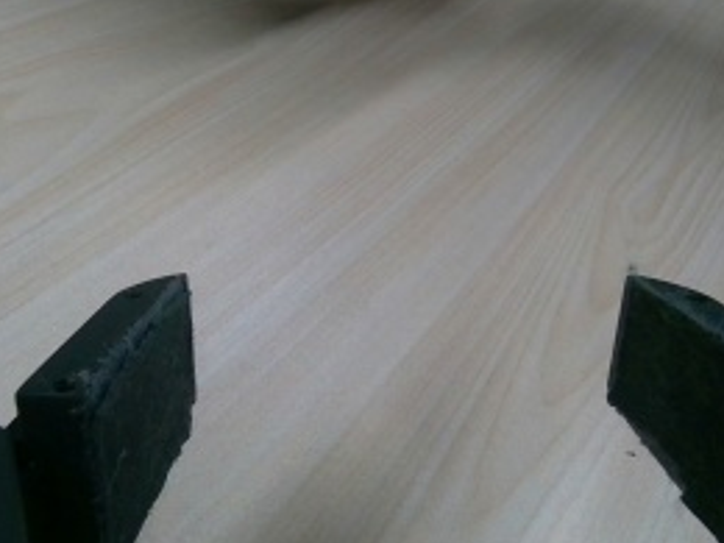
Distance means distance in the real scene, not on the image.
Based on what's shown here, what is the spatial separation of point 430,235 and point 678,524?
0.348 ft

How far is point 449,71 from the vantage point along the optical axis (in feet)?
0.86

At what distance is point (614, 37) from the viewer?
0.32 meters

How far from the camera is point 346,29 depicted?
26.3 centimetres

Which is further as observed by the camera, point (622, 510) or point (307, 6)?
point (307, 6)

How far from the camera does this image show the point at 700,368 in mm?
81

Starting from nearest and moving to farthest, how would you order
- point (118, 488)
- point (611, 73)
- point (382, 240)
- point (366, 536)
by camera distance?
point (118, 488) → point (366, 536) → point (382, 240) → point (611, 73)

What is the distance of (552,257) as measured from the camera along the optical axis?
205mm

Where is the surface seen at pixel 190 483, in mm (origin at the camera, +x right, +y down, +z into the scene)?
(-39, 48, 135)

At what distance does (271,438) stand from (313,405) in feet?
0.04

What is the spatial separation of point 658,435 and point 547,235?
12.8 cm

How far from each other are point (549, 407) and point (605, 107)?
6.38 inches

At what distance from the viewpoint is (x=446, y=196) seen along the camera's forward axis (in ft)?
0.69

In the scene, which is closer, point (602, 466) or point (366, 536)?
point (366, 536)

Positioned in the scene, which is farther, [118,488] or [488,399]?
[488,399]

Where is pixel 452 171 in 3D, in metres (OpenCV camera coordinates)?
(0.033, -0.036, 0.221)

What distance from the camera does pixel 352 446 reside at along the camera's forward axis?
0.487 feet

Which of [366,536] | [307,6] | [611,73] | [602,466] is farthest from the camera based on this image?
[611,73]

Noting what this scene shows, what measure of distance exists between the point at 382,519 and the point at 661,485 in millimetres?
77

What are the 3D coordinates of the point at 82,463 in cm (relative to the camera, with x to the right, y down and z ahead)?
(-3.0, 2.1, 6.5)

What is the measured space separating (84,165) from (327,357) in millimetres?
97

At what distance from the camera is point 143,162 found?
19.0cm

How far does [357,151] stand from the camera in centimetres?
21.6
